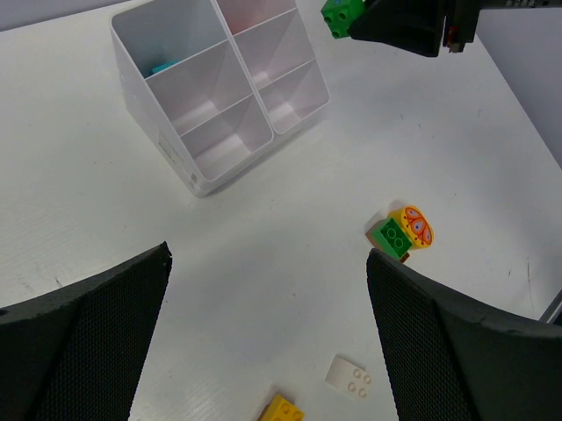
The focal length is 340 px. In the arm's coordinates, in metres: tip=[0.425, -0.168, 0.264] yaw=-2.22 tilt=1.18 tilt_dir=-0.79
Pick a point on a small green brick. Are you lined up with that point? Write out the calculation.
Small green brick: pixel (392, 240)
Spot straight below the gripper: (198, 286)
Gap right in the picture ≈ 0.243 m
Gap up in the picture ≈ 0.067 m
Picture right, in the arm's axes = (cos(yaw), sin(yaw)) = (cos(-2.22), sin(-2.22)) = (-0.605, -0.797)
Picture up, in the arm's axes = (-sin(yaw), cos(yaw)) = (0.797, -0.605)
Move = gap right × picture right + gap up × picture up = 0.243 × (-0.605, -0.797) + 0.067 × (0.797, -0.605) = (-0.094, -0.234) m
New position = tip + move = (0.425, -0.168) + (-0.094, -0.234) = (0.331, -0.402) m
Length of the move = √((-0.094)² + (-0.234)²) = 0.252 m
Lined up (within 0.02 m)? 0.252 ≥ 0.02, so no
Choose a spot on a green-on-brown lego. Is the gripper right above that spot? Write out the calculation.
Green-on-brown lego: pixel (340, 13)
Spot straight below the gripper: (198, 286)
Gap right in the picture ≈ 0.083 m
Gap up in the picture ≈ 0.228 m
Picture right, in the arm's axes = (cos(yaw), sin(yaw)) = (cos(-2.22), sin(-2.22)) = (-0.605, -0.797)
Picture up, in the arm's axes = (-sin(yaw), cos(yaw)) = (0.797, -0.605)
Move = gap right × picture right + gap up × picture up = 0.083 × (-0.605, -0.797) + 0.228 × (0.797, -0.605) = (0.132, -0.204) m
New position = tip + move = (0.425, -0.168) + (0.132, -0.204) = (0.557, -0.372) m
Length of the move = √(0.132² + (-0.204)²) = 0.243 m
Lined up (within 0.02 m)? 0.243 ≥ 0.02, so no
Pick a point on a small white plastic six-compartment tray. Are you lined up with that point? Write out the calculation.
Small white plastic six-compartment tray: pixel (244, 83)
Spot straight below the gripper: (198, 286)
Gap right in the picture ≈ 0.019 m
Gap up in the picture ≈ 0.199 m
Picture right, in the arm's axes = (cos(yaw), sin(yaw)) = (cos(-2.22), sin(-2.22)) = (-0.605, -0.797)
Picture up, in the arm's axes = (-sin(yaw), cos(yaw)) = (0.797, -0.605)
Move = gap right × picture right + gap up × picture up = 0.019 × (-0.605, -0.797) + 0.199 × (0.797, -0.605) = (0.147, -0.136) m
New position = tip + move = (0.425, -0.168) + (0.147, -0.136) = (0.572, -0.304) m
Length of the move = √(0.147² + (-0.136)²) = 0.200 m
Lined up (within 0.02 m)? 0.200 ≥ 0.02, so no
